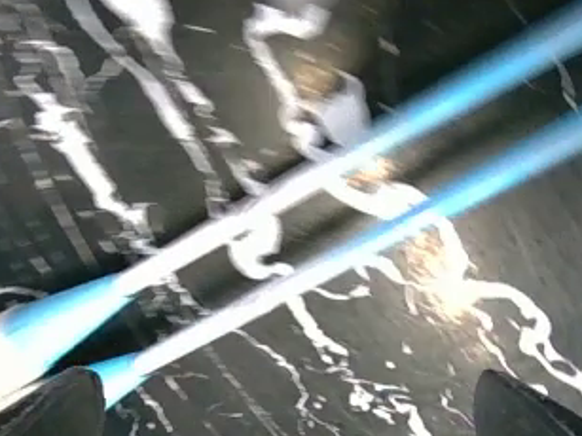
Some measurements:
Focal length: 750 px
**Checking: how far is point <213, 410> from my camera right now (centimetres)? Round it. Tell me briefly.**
The camera sees point <213, 410> at a depth of 26 centimetres.

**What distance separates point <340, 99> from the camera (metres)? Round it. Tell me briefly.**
Relative to the camera, point <340, 99> sits at a depth of 0.20 metres.

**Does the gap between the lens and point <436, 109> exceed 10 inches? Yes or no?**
no

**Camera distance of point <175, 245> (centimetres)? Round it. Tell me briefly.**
Looking through the camera, point <175, 245> is about 22 centimetres away.

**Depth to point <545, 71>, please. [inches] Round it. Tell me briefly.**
The distance from the camera to point <545, 71> is 7 inches.

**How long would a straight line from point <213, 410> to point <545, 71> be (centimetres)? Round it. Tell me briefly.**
The estimated distance from point <545, 71> to point <213, 410> is 16 centimetres.

